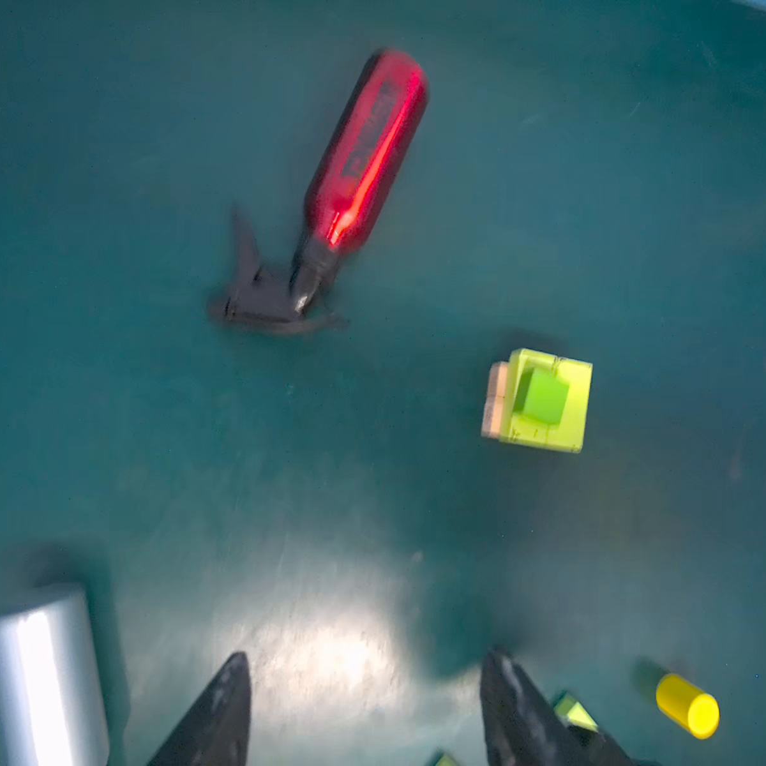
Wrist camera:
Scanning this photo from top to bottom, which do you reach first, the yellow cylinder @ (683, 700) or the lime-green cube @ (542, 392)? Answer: The lime-green cube
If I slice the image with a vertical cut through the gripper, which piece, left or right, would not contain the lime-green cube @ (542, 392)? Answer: Left
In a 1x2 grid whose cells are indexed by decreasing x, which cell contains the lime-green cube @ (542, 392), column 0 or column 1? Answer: Column 0
